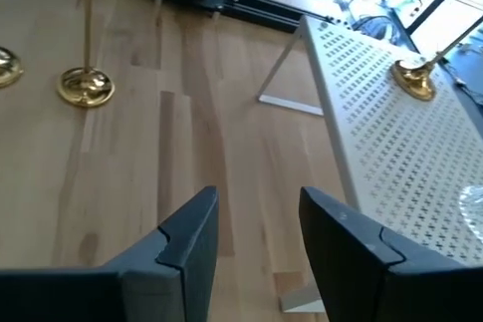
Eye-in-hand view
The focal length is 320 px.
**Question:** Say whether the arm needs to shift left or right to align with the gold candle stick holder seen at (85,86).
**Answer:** left

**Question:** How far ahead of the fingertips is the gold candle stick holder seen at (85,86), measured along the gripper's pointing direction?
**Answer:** 31 cm

